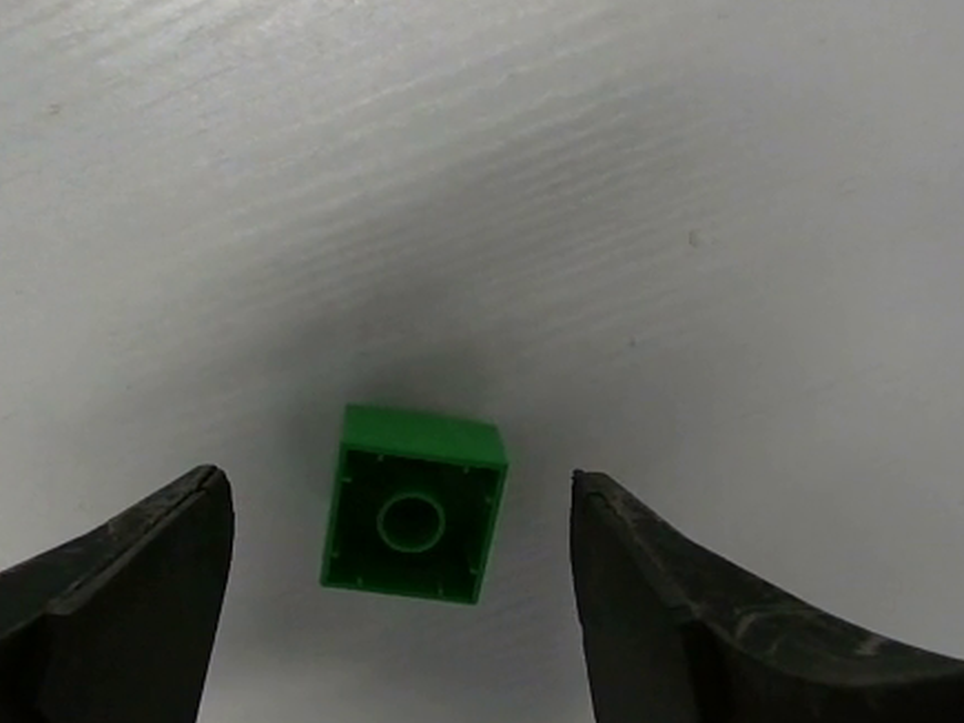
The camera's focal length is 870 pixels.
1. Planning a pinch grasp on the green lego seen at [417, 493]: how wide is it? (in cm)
3.1
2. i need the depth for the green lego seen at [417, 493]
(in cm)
16.5
